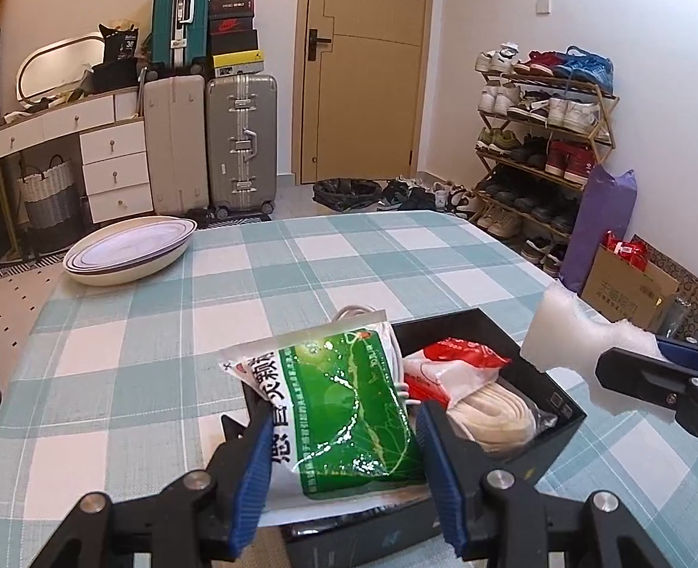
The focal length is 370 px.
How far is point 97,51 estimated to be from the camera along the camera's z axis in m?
1.365

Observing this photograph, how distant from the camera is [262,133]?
1668 millimetres

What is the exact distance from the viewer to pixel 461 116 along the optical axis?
2127mm

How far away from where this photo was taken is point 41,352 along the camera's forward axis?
27.6 cm

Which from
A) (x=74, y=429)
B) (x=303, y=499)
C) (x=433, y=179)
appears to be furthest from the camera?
(x=433, y=179)

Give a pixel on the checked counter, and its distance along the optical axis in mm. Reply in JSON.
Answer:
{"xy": [293, 264], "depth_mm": 465}

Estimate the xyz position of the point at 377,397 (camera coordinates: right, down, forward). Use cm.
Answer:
(1.0, 3.8, 11.8)

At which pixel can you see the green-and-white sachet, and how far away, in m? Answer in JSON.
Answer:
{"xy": [347, 414], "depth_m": 0.112}

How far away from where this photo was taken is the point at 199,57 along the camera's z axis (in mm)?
1426

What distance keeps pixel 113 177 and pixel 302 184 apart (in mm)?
1255

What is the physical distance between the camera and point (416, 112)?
243.1cm

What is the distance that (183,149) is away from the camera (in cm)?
157.0

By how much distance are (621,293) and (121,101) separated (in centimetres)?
224.7

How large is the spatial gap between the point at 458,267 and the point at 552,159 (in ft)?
3.934

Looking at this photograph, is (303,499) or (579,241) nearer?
(303,499)

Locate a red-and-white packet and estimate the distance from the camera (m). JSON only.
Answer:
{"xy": [451, 363], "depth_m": 0.206}

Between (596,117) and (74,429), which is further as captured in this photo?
(596,117)

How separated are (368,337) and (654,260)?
152.1 cm

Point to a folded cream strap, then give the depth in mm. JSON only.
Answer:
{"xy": [490, 417], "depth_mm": 189}

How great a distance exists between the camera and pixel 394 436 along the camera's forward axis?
0.108m

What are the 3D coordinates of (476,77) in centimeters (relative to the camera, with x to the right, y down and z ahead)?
(77.9, -128.8, 191.0)
